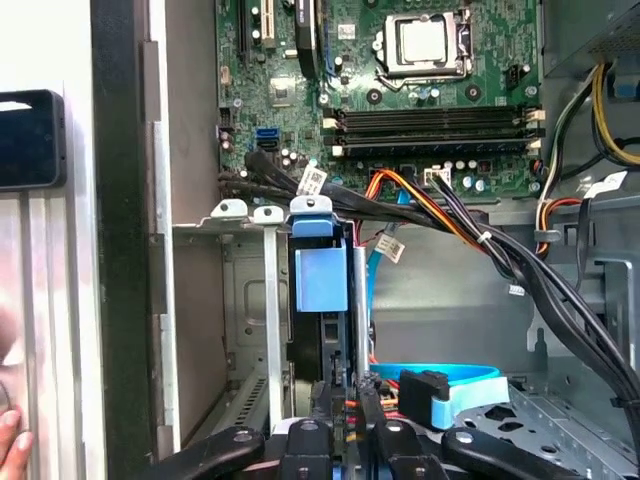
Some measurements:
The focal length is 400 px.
[request] camera to the point at [525, 67] longer than camera to the point at [284, 396]?
[reply] Yep.
[request] does the point at [341, 64] sit closer to the lens than the point at [169, 324] does
[reply] Nope.
[request] Distance, the point at [67, 383] to the point at [614, 138] in inches? Round it. Number only.
[reply] 19
[request] The point at [478, 314] and the point at [525, 67]: distance in inches? Round it. Number only.
[reply] 7
[request] Would you say the point at [614, 138] sits under 19 inches away from the camera?
[reply] Yep.
